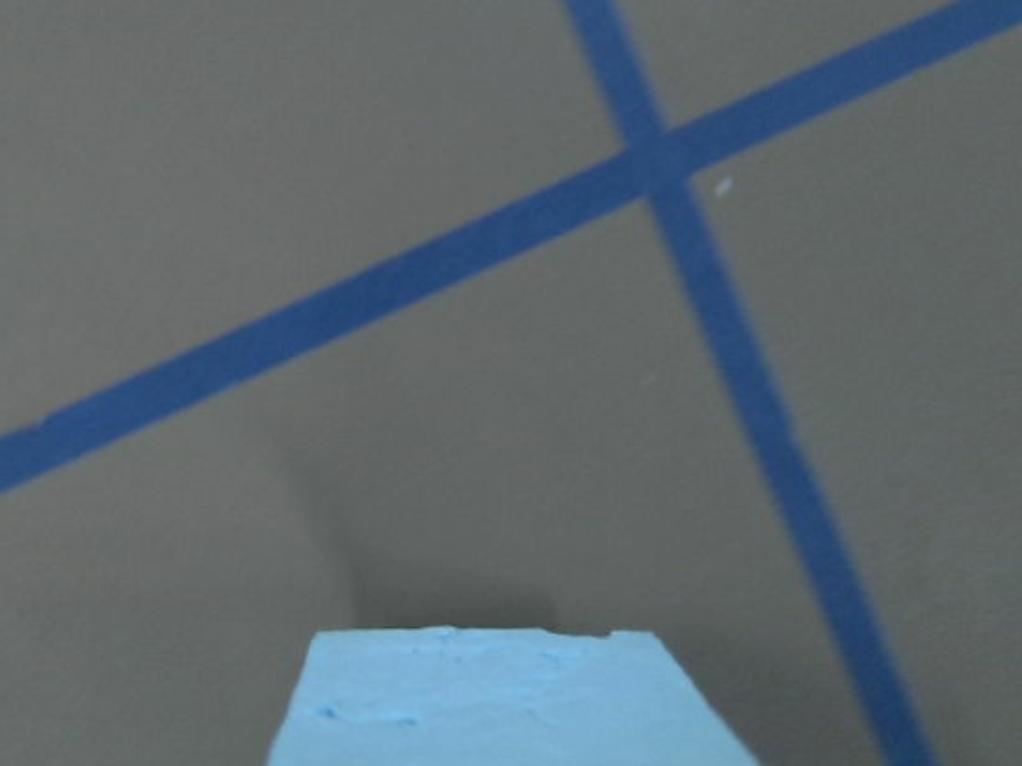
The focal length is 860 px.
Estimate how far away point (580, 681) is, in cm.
12.7
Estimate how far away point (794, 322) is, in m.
0.17
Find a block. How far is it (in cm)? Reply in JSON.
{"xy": [437, 714], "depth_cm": 11.6}
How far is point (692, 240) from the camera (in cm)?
16.9
